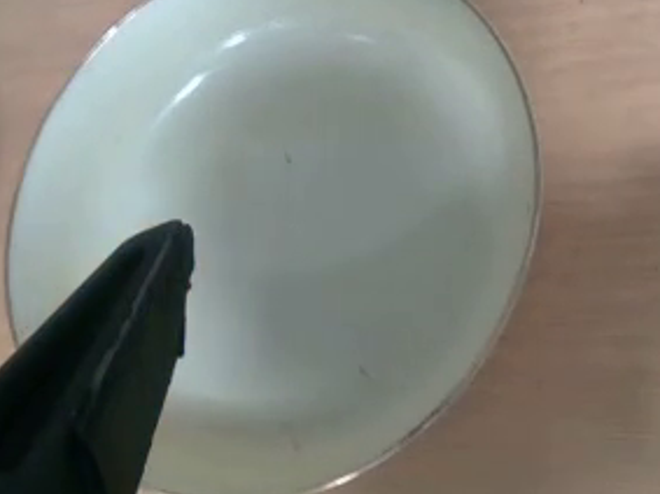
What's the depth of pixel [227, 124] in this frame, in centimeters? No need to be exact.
25
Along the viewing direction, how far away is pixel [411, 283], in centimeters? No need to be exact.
21
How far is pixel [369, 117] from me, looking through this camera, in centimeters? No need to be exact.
23
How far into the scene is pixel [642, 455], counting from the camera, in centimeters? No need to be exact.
17
